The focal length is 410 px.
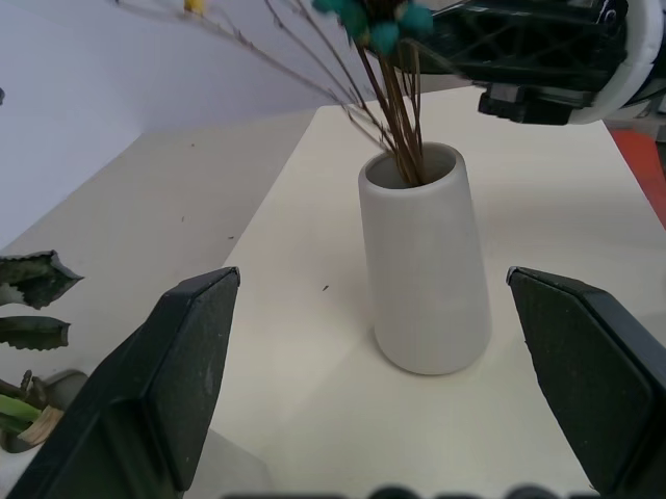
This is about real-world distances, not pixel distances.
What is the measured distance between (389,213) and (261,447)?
17.7cm

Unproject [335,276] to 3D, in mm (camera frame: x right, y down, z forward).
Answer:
(2, 22, 374)

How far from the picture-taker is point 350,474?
242 millimetres

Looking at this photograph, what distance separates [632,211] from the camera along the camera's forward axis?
347mm

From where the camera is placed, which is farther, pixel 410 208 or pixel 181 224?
pixel 181 224

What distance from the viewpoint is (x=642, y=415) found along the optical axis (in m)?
0.060

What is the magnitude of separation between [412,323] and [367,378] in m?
0.066

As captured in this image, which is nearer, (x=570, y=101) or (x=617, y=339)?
(x=617, y=339)

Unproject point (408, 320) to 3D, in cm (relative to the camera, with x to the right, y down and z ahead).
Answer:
(4.5, 4.1, 24.6)

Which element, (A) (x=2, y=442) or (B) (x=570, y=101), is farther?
(B) (x=570, y=101)

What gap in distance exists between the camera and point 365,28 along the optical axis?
0.132 meters

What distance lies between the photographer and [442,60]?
0.456 ft

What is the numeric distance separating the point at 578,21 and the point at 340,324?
0.247m

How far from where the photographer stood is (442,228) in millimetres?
211

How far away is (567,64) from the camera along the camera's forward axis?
0.150 metres

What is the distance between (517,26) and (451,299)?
145mm

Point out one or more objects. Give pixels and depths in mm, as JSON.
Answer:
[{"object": "stubby vase", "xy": [424, 261], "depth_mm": 219}]

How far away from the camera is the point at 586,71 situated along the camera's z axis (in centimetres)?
15.4
